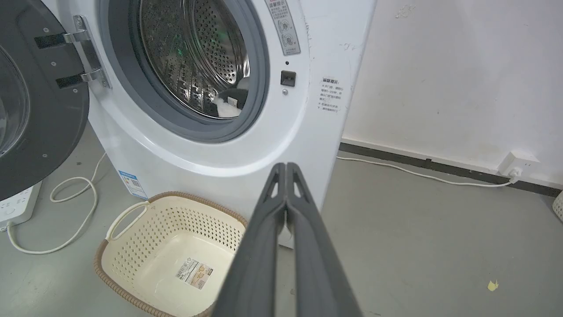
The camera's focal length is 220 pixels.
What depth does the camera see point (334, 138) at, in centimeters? Point (334, 138) sits about 36.3 cm away.
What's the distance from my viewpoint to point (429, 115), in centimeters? Maybe 76.6 cm.
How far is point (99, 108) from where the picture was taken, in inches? I'd say 19.8 in.
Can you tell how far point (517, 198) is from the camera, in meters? 0.794 m from the camera.
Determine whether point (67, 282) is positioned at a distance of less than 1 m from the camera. yes
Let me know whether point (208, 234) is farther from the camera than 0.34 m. yes
